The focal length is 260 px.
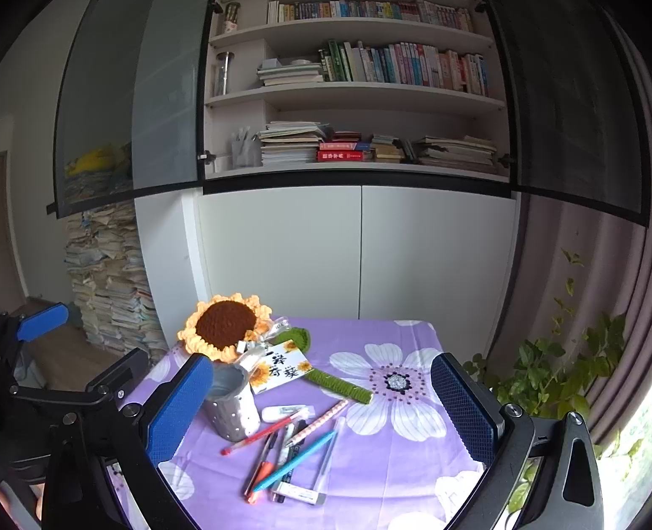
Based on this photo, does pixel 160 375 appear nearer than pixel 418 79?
Yes

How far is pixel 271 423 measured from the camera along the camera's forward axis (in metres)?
0.331

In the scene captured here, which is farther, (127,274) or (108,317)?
(108,317)

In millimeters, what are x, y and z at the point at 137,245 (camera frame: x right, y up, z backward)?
(-765, 91, -853)

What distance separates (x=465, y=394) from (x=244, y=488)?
30.9 cm

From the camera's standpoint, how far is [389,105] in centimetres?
82.1

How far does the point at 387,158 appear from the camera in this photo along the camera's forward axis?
0.744 m

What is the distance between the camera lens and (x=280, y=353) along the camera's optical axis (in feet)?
1.462

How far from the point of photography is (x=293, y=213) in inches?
29.70

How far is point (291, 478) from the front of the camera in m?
0.242

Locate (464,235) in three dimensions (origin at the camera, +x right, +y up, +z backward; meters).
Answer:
(0.428, 0.097, -0.722)

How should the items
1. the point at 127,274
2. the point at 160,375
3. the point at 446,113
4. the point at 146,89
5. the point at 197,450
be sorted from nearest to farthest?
the point at 197,450 < the point at 160,375 < the point at 146,89 < the point at 446,113 < the point at 127,274

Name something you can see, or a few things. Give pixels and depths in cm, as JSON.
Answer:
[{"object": "white card", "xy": [283, 368], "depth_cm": 41.6}, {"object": "teal pen", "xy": [296, 461], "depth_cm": 25.5}, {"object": "red pen", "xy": [261, 434], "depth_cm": 29.7}, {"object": "white eraser", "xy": [287, 412], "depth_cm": 33.4}, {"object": "table", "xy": [409, 332], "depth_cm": 55.4}]

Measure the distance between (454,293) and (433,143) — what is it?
0.509m

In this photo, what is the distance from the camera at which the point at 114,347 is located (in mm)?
1103

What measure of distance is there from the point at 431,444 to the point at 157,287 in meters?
0.957

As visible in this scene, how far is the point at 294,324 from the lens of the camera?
59.7 cm

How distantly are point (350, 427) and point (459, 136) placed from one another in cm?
109.9
